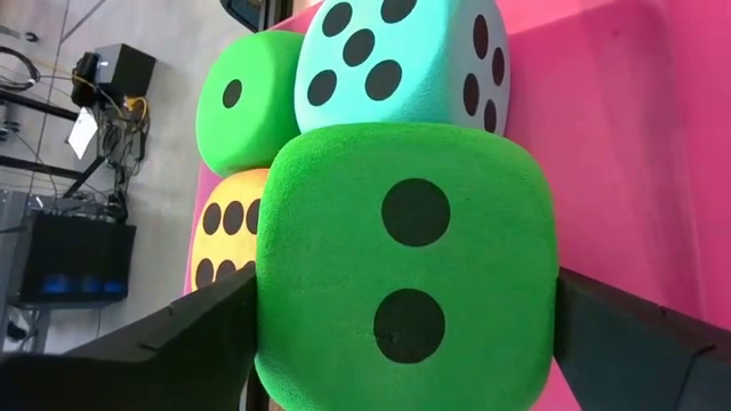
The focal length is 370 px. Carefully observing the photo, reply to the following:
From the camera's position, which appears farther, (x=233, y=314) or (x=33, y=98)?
(x=33, y=98)

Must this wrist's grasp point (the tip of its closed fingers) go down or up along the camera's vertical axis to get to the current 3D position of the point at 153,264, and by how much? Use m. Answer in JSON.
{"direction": "down", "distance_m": 0.305}

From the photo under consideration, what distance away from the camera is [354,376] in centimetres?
8.8

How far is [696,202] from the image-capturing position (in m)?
0.147

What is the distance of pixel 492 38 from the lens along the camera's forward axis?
16.5cm

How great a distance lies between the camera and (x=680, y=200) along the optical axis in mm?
149

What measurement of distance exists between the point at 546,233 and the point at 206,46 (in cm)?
261.2

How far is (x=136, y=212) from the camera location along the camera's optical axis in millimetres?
2424

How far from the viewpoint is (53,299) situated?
1.919 meters

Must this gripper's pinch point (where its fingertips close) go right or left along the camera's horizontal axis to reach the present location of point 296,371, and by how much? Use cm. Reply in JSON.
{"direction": "left", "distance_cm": 2.8}

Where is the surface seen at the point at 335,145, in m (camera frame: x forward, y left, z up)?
(0.091, 0.008, 0.016)

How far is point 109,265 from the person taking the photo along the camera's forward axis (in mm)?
2155

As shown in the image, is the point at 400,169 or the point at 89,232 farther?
the point at 89,232

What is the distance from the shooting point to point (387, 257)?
0.089 meters

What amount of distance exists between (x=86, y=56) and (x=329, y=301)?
11.931 ft

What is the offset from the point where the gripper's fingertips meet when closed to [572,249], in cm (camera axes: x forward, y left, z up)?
(5.9, -8.3, 0.1)

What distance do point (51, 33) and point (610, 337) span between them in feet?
17.888

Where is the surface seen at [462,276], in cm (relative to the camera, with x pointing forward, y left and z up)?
(8.8, -2.2, -1.6)

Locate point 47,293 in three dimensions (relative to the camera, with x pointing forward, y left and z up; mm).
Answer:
(1904, 1671, -440)

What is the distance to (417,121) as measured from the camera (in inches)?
5.47

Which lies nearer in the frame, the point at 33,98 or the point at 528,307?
the point at 528,307

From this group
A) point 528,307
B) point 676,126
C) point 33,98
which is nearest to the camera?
point 528,307

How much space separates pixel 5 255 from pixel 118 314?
64.5cm

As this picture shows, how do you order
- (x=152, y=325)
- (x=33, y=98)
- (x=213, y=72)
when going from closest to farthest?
(x=152, y=325) < (x=213, y=72) < (x=33, y=98)

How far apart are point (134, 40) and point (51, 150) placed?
124.8cm

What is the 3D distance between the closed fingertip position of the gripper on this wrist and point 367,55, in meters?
0.093

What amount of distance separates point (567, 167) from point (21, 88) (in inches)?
146.33
